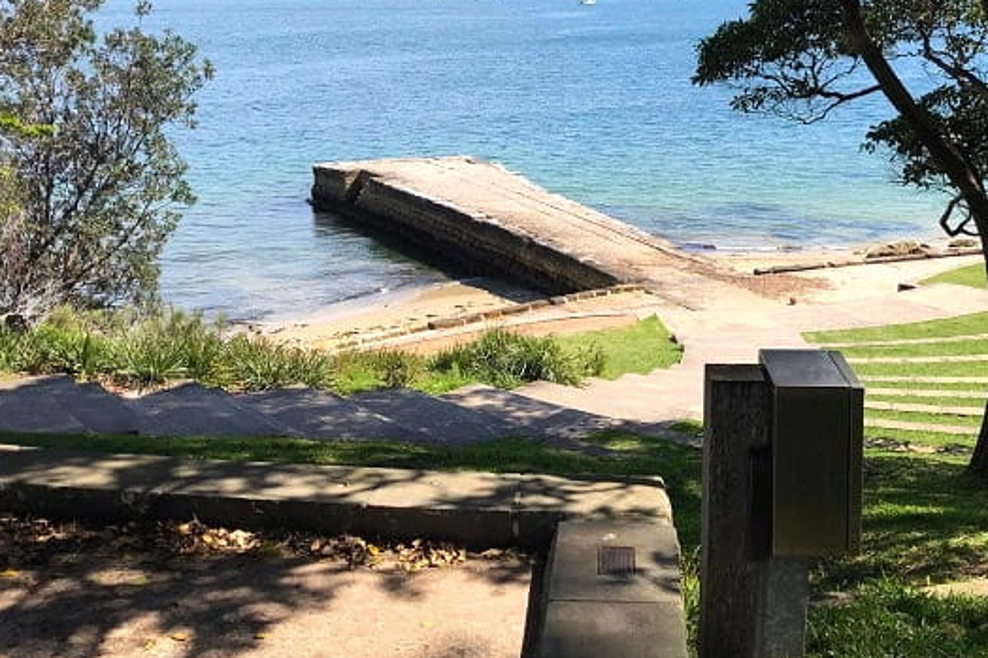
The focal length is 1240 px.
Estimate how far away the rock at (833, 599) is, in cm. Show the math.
Edges: (810, 601), (855, 599)
Actual size: about 16.4 cm
Size in pixels = sqrt((855 - 810)^2 + (601 - 599)^2) = 45 px
Distance from the camera = focal length * actual size / size in pixels = 1240 * 16.4 / 45 = 451.9 cm
